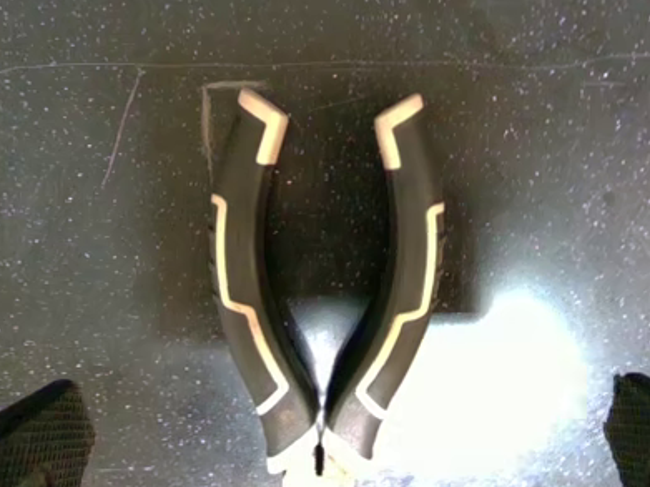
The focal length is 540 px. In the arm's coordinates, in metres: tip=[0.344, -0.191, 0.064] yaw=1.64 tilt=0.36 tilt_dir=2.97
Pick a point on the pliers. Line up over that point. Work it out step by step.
Pliers: at (320, 439)
Going straight down, the gripper lands at: (332, 322)
Error right in the picture: about -0.004 m
Error up in the picture: about -0.028 m
Picture right, in the arm's axes = (cos(yaw), sin(yaw)) = (cos(1.64), sin(1.64)) = (-0.069, 0.998)
Picture up, in the arm's axes = (-sin(yaw), cos(yaw)) = (-0.998, -0.069)
Move = error right * picture right + error up * picture up = -0.004 * (-0.069, 0.998) + (-0.028) * (-0.998, -0.069) = (0.028, -0.002) m
Target = tip + move = (0.344, -0.191) + (0.028, -0.002) = (0.372, -0.193) m
Length of the move = sqrt(0.028^2 + (-0.002)^2) = 0.028 m
Lined up already (within 0.02 m)? 0.028 >= 0.02, so no
